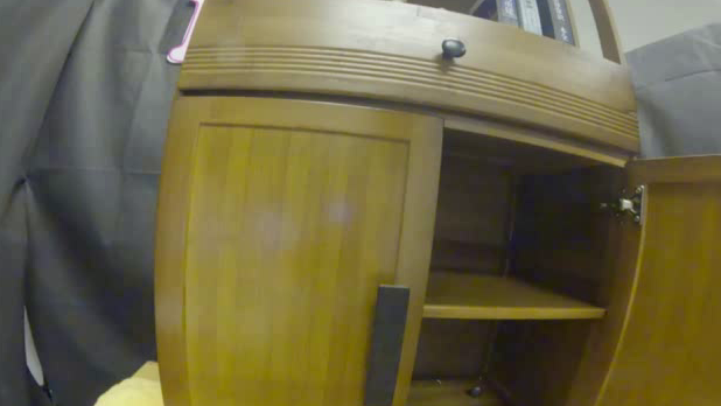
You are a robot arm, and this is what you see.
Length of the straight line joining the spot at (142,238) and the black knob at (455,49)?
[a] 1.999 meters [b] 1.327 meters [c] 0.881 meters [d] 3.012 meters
[c]
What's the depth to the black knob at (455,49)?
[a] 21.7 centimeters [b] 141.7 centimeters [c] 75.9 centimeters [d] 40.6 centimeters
[d]
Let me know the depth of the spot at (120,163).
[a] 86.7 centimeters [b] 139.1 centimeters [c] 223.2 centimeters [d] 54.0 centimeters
[a]
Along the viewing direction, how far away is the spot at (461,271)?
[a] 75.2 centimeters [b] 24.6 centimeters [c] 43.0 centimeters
[a]
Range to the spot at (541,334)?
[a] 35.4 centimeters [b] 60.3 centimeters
[b]
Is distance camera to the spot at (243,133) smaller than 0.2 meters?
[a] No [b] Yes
[a]
